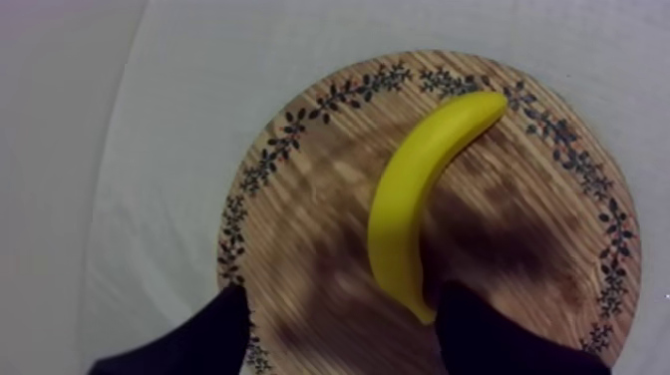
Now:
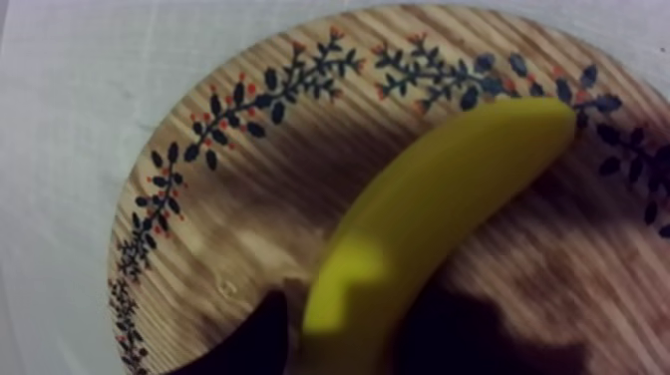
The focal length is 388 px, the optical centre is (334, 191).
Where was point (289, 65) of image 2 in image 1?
[376, 74]
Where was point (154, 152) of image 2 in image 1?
[288, 112]
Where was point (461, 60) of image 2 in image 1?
[459, 77]
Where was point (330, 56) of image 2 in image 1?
[397, 71]
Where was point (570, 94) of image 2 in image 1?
[510, 94]
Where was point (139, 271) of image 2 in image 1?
[257, 187]
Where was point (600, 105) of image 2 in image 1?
[525, 99]
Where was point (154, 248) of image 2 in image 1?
[274, 171]
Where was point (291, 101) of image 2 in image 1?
[376, 91]
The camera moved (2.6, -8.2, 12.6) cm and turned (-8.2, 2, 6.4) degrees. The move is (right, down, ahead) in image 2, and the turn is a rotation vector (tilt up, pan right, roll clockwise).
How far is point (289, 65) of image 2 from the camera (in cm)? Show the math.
In image 1: (376, 74)
Lens distortion: small
Corrected for the turn = (376, 74) rotated by (8.2, -2, -6.4) degrees = (347, 7)
Disparity in x = 347 − 289 = 58 px
Pixels from centre = 347 − 334 = 13 px
Depth = (focal length × move right − pixels from centre × move ahead) / disparity = (388 × 2.6 − 13 × 12.6) / 58 = (1008.8 − 163.8) / 58 = 845 / 58 = 14.6 cm
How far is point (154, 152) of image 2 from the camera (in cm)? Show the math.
In image 1: (288, 112)
Lens distortion: too large to triangulate
Depth ≈ 16.3 cm
